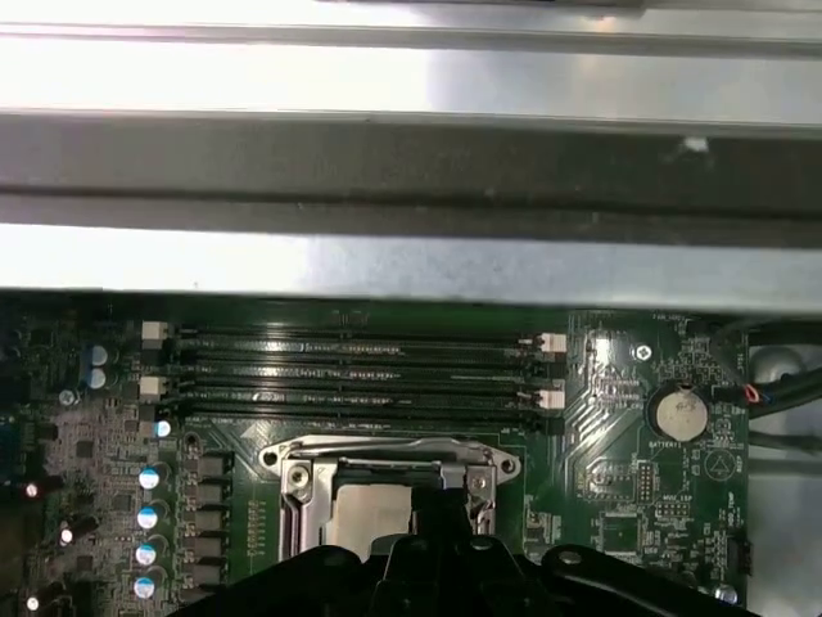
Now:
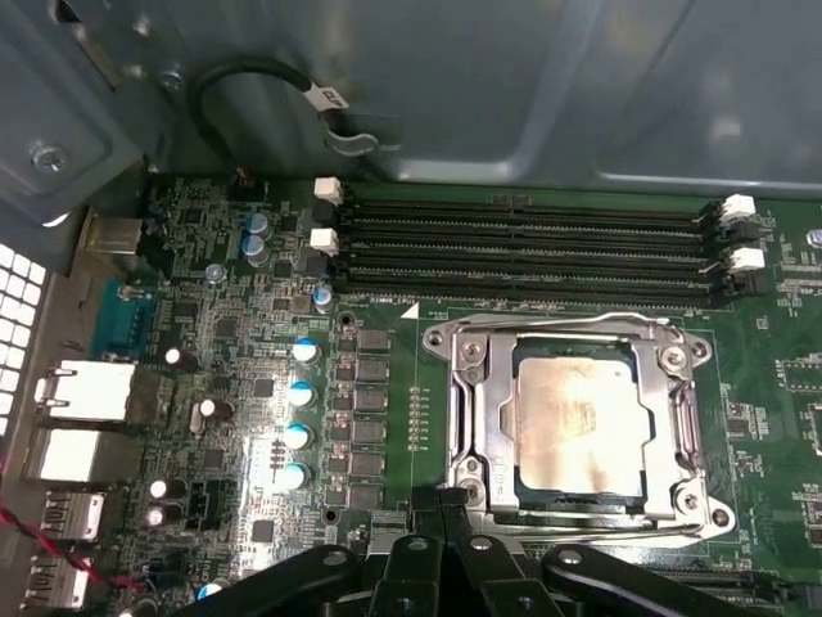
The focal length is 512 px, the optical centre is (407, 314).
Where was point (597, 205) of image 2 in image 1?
[429, 323]
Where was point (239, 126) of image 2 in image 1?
hidden
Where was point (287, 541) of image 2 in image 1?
out of view
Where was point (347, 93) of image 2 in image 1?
hidden
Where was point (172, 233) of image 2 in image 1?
[25, 355]
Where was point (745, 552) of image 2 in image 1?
out of view
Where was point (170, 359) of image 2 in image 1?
[30, 492]
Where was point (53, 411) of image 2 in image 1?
out of view
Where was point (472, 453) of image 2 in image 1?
hidden
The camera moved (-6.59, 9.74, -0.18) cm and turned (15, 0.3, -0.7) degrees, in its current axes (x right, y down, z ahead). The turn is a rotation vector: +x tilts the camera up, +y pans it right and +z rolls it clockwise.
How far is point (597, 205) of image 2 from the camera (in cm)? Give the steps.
Same point in image 1: (429, 323)
Lens distortion: small
Corrected for the turn = (429, 323) rotated by (-15, -0.3, 0.7) degrees = (426, 461)
Shift in y = 461 - 205 = 256 px
Pixels from centre = 461 - 314 = 147 px
Depth = (focal length · move down - pixels from centre · move ahead) / shift = (512 · 9.74 - 147 · (-0.18)) / 256 = (4986.88 - (-26.46)) / 256 = 5013.34 / 256 = 19.6 cm
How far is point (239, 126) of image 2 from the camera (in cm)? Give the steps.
Same point in image 1: hidden, so can't triangulate
Depth ≈ 17.2 cm
